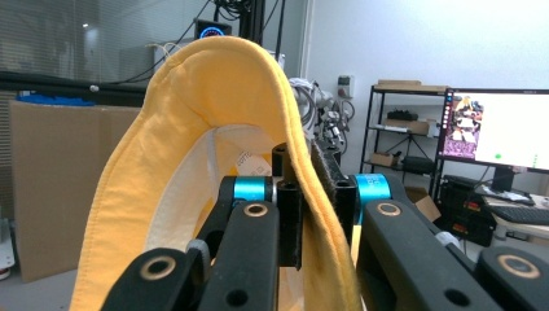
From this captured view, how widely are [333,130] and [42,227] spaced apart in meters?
2.426

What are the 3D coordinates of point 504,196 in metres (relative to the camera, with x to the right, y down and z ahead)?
(1.074, 0.193, 1.304)

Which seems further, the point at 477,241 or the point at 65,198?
the point at 477,241

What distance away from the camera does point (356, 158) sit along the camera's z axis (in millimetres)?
3296

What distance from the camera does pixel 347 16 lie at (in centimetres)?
327.1

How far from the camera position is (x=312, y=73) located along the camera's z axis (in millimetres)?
3614

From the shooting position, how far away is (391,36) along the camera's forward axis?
2.983m

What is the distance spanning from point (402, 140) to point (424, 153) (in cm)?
26.4

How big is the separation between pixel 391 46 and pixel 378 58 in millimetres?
177

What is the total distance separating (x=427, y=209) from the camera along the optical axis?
7.810 ft

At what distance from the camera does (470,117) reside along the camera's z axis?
1.374m

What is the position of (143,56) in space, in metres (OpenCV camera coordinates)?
(-1.115, -0.836, 2.377)

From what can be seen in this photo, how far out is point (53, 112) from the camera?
135.2 cm

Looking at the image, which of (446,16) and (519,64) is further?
(446,16)

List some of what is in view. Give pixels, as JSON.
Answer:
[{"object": "hat", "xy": [214, 97]}]

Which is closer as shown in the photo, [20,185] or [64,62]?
[20,185]

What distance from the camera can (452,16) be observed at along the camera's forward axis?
103.52 inches

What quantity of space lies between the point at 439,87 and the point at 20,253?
320.1cm
